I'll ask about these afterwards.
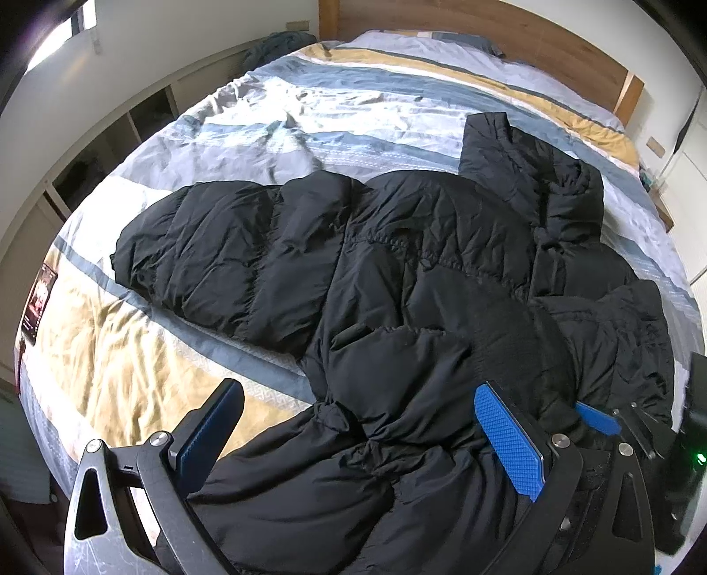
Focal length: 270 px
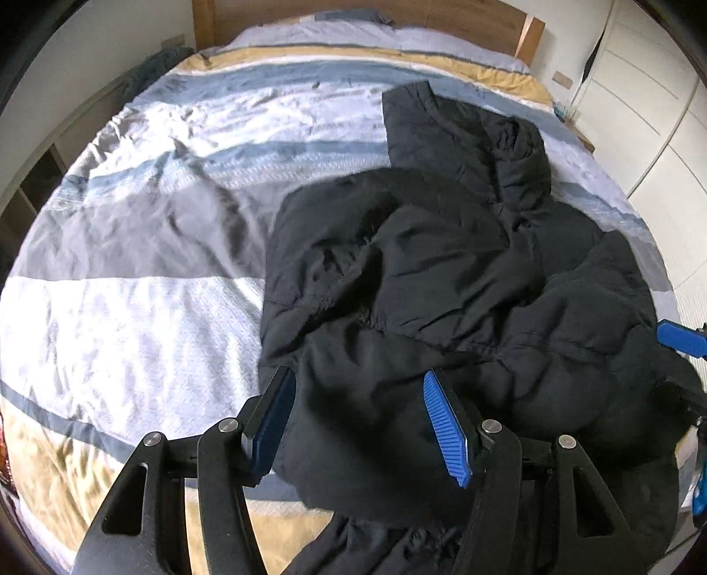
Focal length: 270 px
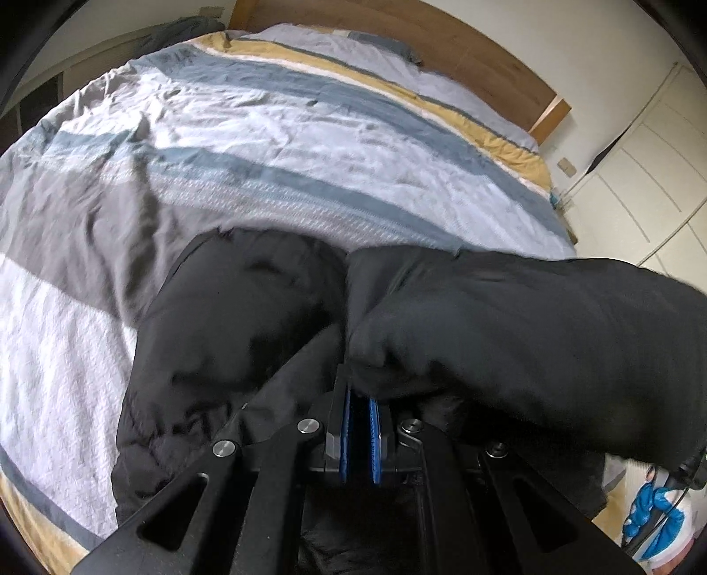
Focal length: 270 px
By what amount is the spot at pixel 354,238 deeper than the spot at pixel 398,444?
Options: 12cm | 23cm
23cm
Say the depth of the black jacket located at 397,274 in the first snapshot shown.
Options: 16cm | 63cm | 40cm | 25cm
25cm
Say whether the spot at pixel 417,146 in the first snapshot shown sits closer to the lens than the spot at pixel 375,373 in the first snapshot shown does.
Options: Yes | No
No
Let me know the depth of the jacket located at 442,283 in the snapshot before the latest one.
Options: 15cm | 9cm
15cm
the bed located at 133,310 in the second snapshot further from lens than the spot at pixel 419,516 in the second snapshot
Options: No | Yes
Yes
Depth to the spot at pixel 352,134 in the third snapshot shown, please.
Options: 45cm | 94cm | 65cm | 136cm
45cm
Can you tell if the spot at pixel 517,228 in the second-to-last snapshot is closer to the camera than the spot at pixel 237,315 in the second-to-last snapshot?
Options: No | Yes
No
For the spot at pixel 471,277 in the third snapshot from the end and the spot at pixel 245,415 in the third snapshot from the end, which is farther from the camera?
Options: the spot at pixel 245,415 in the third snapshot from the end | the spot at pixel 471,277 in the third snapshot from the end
the spot at pixel 471,277 in the third snapshot from the end
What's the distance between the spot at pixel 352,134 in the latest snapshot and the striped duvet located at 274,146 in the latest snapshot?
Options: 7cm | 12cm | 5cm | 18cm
18cm
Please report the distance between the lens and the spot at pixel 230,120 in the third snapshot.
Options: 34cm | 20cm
34cm
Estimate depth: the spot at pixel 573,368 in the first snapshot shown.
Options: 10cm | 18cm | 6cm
18cm
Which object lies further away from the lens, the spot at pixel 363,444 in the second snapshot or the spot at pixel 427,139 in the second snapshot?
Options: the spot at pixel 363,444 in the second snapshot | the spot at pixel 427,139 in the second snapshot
the spot at pixel 427,139 in the second snapshot
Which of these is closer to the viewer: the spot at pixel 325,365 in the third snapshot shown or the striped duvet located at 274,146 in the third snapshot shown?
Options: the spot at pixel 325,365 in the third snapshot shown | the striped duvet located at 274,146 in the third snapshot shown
the spot at pixel 325,365 in the third snapshot shown
